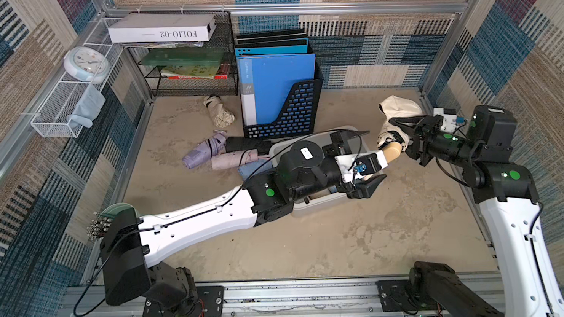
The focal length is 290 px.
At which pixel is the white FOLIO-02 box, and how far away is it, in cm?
(202, 26), 80.6 cm
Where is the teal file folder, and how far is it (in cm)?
(299, 45), 95.6 cm
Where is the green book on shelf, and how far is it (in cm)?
(162, 57), 99.4 cm
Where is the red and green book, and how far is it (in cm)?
(221, 72), 103.5 cm
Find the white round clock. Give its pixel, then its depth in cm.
(89, 65), 76.6 cm
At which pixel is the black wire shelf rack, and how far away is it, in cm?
(209, 67), 104.0 cm
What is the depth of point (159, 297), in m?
0.572
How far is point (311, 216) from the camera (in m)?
0.893
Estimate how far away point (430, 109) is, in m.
1.225
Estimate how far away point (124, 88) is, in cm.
109.8
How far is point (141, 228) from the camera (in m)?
0.428
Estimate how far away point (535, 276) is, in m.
0.395
